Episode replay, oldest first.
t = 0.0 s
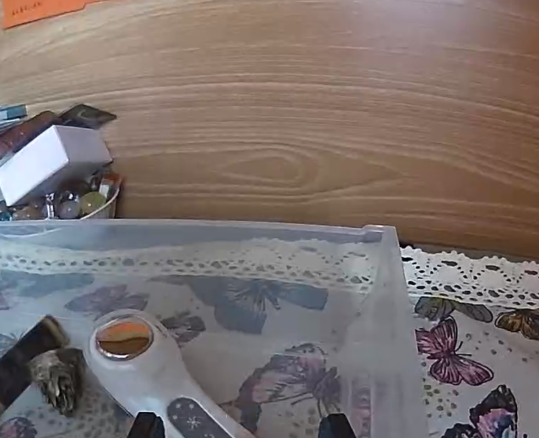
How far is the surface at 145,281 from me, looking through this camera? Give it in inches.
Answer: I'd estimate 11.5 in.
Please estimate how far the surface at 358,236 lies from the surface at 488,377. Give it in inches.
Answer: About 4.3 in, straight-line.
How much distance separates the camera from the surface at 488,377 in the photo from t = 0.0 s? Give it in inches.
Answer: 8.2 in.
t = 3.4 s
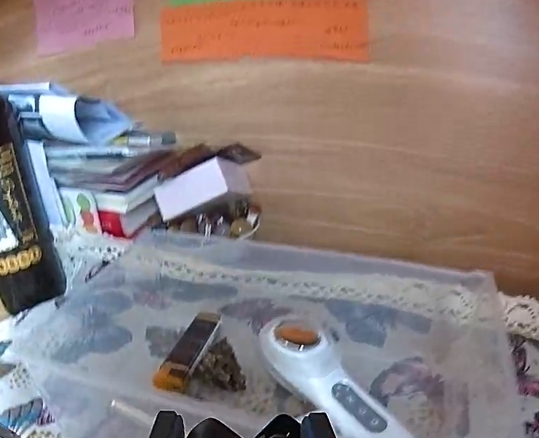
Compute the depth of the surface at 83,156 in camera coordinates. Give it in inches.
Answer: About 14.7 in.
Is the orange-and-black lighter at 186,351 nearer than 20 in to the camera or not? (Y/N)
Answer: Y
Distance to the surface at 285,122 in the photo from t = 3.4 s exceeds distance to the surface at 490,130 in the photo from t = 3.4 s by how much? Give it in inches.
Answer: My estimate is 2.5 in.
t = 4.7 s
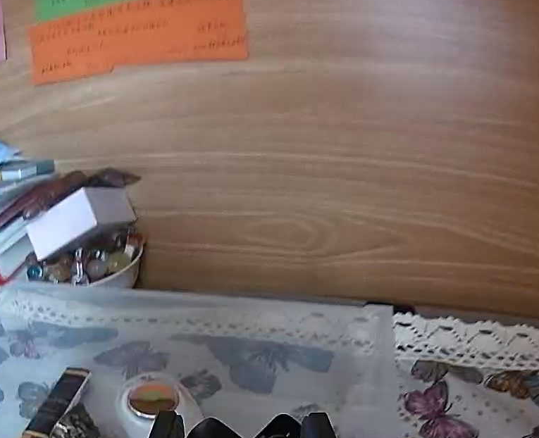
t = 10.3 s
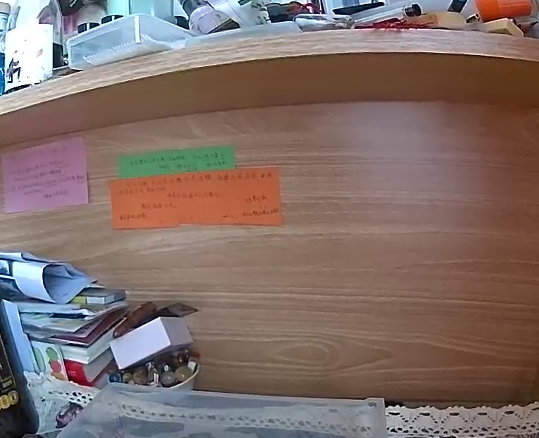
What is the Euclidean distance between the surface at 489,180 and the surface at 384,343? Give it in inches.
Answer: 8.6 in
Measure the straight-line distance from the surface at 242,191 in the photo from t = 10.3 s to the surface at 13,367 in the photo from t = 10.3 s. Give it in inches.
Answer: About 12.4 in, straight-line.
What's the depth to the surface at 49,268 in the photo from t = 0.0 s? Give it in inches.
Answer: That's 11.6 in.
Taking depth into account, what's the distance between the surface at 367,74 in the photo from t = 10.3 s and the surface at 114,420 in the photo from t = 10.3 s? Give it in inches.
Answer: About 16.0 in apart.
